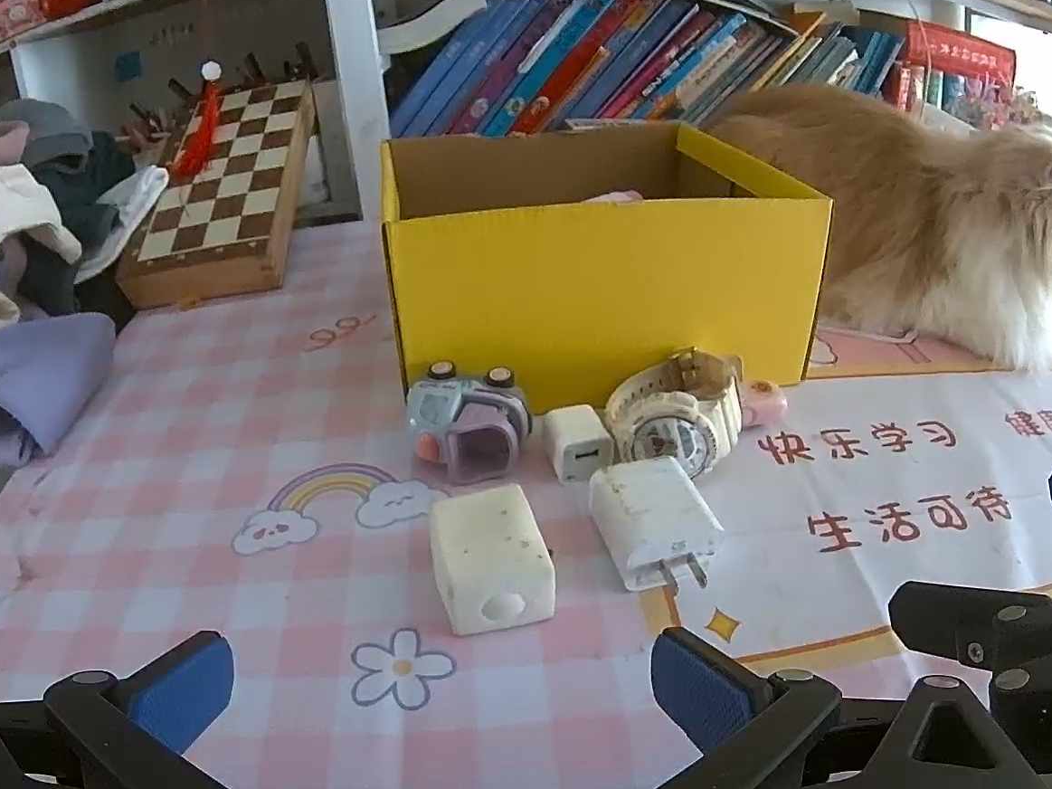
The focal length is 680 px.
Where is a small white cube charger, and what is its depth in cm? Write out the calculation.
Location: (576, 442)
Opposite edges: (571, 406), (586, 482)
Apparent span = sqrt((586 - 571)^2 + (482 - 406)^2) = 77 px
Physical span ≈ 3.7 cm
Depth = focal length * physical span / apparent span = 680 * 3.7 / 77 = 32.7 cm
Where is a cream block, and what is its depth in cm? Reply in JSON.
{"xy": [490, 559], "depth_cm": 24.8}
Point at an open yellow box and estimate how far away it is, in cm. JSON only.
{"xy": [606, 283], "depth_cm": 31.7}
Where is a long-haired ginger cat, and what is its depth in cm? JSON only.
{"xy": [941, 229], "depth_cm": 37.5}
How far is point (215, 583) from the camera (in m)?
0.29
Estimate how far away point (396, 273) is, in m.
0.31
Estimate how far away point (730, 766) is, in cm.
6.9
